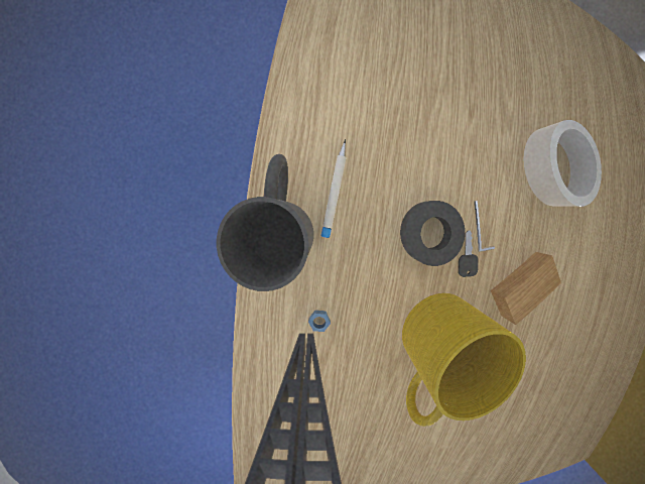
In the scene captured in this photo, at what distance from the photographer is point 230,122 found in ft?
3.204

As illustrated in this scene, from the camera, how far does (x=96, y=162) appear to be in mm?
993

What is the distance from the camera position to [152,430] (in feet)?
3.720

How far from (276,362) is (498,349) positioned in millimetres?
229

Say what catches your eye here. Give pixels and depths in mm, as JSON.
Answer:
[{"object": "mug", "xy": [265, 235], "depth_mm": 279}, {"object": "pen", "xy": [334, 193], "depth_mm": 269}, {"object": "nut", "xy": [314, 325], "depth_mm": 286}, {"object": "hex key", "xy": [479, 232], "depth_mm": 276}, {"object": "block", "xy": [526, 286], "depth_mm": 254}]

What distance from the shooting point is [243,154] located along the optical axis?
0.989 m

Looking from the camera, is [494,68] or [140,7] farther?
[140,7]

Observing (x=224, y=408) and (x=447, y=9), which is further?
(x=224, y=408)

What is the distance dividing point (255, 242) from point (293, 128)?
0.119 meters

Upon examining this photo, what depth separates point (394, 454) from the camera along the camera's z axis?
312 millimetres

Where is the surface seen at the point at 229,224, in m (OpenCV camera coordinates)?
(-0.068, -0.013, 0.206)

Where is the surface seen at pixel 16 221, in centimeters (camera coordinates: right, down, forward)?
(-179.4, -12.1, 102.5)

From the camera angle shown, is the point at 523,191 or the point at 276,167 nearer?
the point at 276,167

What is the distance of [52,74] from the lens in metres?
0.935

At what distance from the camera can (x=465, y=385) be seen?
0.236m

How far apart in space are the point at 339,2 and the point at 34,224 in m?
1.766

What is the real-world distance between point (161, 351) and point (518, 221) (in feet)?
4.332

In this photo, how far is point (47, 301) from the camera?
1.070 meters
